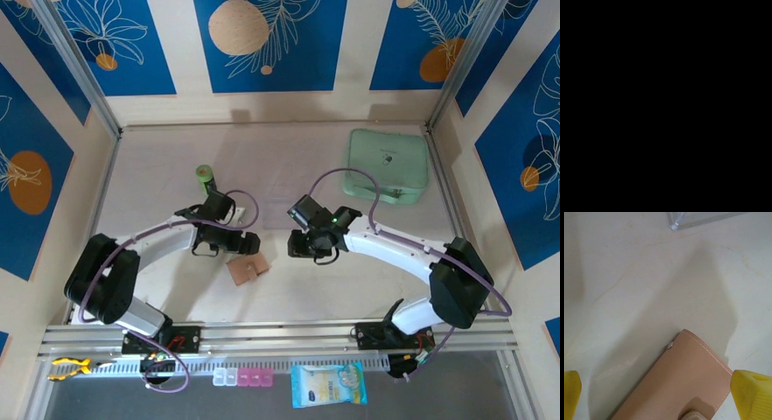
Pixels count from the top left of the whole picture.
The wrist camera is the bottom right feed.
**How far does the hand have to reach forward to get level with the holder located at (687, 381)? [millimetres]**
Measured along the approach axis, the fingertips are short of the holder located at (687, 381) by 17 millimetres.

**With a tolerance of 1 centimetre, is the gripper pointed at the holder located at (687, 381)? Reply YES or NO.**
NO

